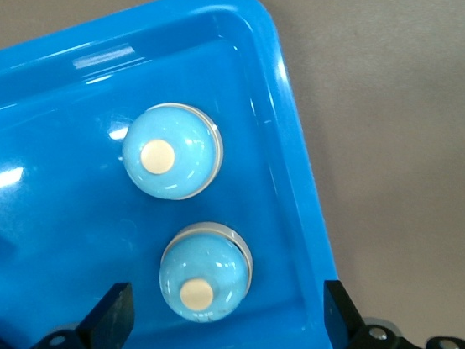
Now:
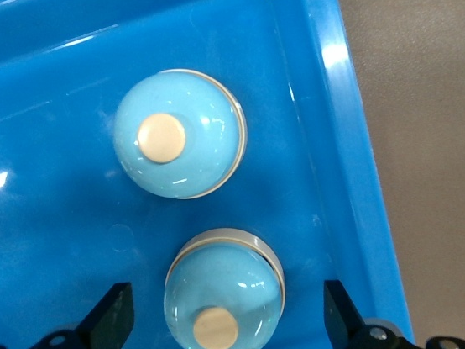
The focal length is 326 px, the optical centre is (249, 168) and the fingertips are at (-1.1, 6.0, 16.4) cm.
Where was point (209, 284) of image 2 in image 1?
[192, 262]
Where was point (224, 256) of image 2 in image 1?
[205, 243]
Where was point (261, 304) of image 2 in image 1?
[231, 278]
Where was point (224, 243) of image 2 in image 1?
[205, 233]
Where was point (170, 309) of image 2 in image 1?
[164, 281]
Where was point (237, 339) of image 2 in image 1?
[212, 301]
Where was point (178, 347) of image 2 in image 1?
[170, 311]
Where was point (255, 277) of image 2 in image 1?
[228, 259]
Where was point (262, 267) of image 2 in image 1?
[234, 252]
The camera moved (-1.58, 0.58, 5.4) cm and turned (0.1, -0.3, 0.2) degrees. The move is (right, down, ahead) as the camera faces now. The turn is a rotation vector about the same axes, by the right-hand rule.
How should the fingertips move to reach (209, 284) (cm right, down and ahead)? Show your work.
Match in image 1: (192, 262)
Lens distortion: small
Without the rotation = (192, 262) rotated by (-0.1, 0.3, -0.2) degrees = (194, 263)
Disparity in y = 263 - 284 = -21 px
Pixels from centre = 263 - 168 = 95 px
Depth = (focal length * move down - pixels from centre * move ahead) / disparity = (326 * 0.58 - 95 * 5.4) / (-21) = (189.08 - 513) / (-21) = -323.92 / (-21) = 15.4 cm
Right of the camera = (x - centre x) * depth / focal length = (209 - 249) * 15.4 / 326 = -1.9 cm
Down from the camera = (y - centre y) * depth / focal length = (284 - 168) * 15.4 / 326 = 5.5 cm
Offset = (right, down, depth) - fingertips = (-1.9, 5.5, 15.4) - (-1.1, 6.0, 16.4) = (-0.8, -0.5, -1.0) cm
Between the fingers? yes
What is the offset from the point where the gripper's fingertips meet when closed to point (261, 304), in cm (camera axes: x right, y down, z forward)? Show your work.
Match in image 1: (231, 278)
Lens distortion: small
Without the rotation = (231, 278) rotated by (-0.1, 0.3, -0.2) degrees = (233, 279)
Disparity in x = 233 - 261 = -28 px
Pixels from centre = 233 - 249 = -16 px
Depth = (focal length * move right - pixels from centre * move ahead) / disparity = (326 * (-1.58) - (-16) * 5.4) / (-28) = (-515.08 - (-86.4)) / (-28) = -428.68 / (-28) = 15.3 cm
Right of the camera = (x - centre x) * depth / focal length = (261 - 249) * 15.3 / 326 = 0.6 cm
Down from the camera = (y - centre y) * depth / focal length = (304 - 168) * 15.3 / 326 = 6.4 cm
Offset = (right, down, depth) - fingertips = (0.6, 6.4, 15.3) - (-1.1, 6.0, 16.4) = (1.7, 0.4, -1.1) cm
Between the fingers? yes
